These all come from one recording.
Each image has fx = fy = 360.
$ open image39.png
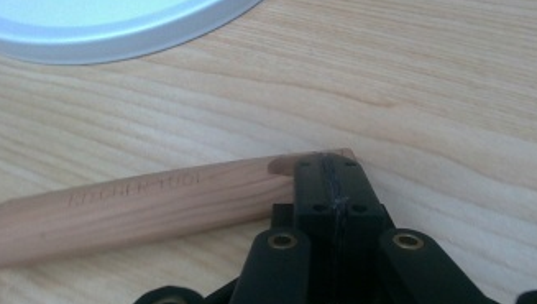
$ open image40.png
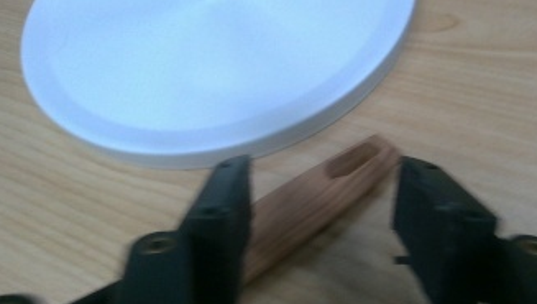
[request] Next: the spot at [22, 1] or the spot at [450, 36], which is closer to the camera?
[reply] The spot at [450, 36]
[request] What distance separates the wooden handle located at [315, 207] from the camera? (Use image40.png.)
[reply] Approx. 13.0 centimeters
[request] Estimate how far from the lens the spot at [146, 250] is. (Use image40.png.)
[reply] Approx. 6.9 centimeters
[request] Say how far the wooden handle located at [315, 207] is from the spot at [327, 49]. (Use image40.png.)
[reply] Approx. 7.5 centimeters
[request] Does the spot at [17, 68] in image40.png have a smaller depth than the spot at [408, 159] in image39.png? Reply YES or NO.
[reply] NO
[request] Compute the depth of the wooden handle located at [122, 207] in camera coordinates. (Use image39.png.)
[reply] Approx. 11.2 centimeters
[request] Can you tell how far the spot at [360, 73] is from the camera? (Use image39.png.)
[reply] Approx. 14.8 centimeters
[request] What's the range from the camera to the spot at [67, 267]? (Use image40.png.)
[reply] Approx. 14.3 centimeters
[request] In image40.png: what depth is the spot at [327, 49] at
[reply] Approx. 16.3 centimeters
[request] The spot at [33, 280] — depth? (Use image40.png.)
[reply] Approx. 14.2 centimeters
